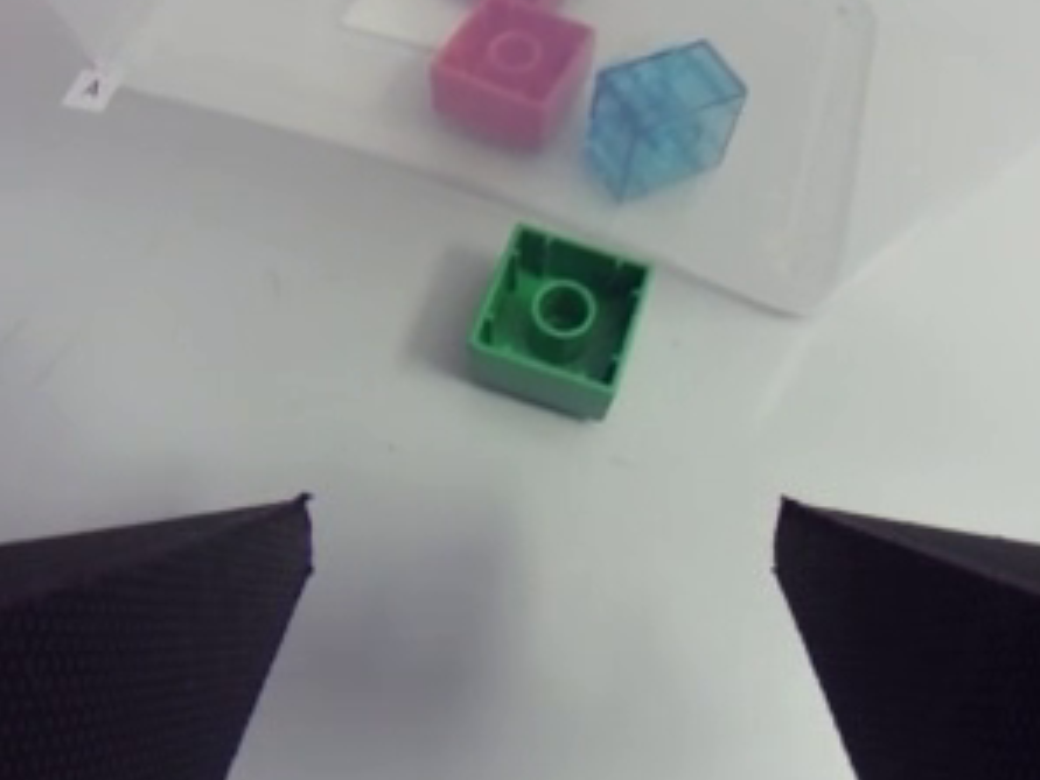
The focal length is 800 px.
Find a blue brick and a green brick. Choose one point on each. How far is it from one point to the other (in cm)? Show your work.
Blue brick: at (667, 96), depth ≈ 18.3 cm
Green brick: at (551, 341), depth ≈ 16.5 cm
Offset in the image plane ≈ 6.3 cm
Depth offset = 18.3 − 16.5 = 1.8 cm
Distance = √(offset in the image plane² + depth offset²) = √(6.3² + 1.8²) = 6.6 cm
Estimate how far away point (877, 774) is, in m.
0.074
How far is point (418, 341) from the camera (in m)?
0.184
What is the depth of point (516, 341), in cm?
17.3
